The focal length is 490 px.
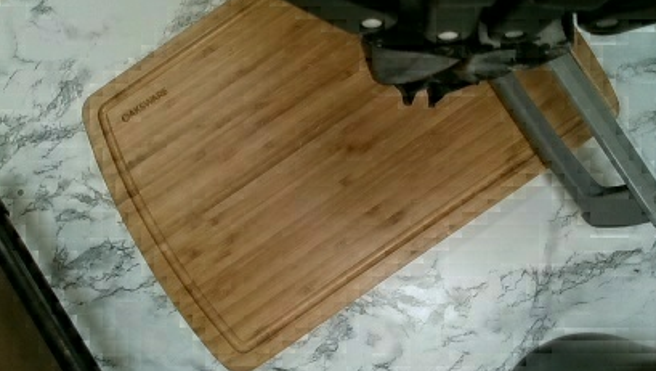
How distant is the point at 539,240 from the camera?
1.379 ft

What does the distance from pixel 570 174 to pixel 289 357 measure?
0.910 ft

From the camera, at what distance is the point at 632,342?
0.391 m

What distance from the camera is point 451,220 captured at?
0.413m

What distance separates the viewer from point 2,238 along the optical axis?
400mm

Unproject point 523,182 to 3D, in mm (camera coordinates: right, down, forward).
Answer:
(163, -3, 410)

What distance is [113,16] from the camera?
0.490 meters

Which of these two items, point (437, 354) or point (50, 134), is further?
point (50, 134)

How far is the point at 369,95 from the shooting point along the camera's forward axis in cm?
44.1

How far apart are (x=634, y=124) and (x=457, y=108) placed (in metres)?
0.153

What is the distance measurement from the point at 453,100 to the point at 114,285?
1.130ft

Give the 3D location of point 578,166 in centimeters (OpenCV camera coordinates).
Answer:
(19.9, -1.5, 39.3)

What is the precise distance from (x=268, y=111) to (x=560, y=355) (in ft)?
1.020

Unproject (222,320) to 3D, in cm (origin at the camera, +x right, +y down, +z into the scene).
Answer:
(-9.1, 11.6, 42.8)

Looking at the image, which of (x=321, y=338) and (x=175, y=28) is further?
(x=175, y=28)

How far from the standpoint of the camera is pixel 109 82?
1.562 feet

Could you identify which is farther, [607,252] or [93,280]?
[93,280]

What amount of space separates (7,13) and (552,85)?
53.2 centimetres

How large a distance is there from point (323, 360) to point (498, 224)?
191 millimetres

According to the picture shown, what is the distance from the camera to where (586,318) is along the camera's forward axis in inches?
16.00

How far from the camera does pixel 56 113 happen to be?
1.585 feet
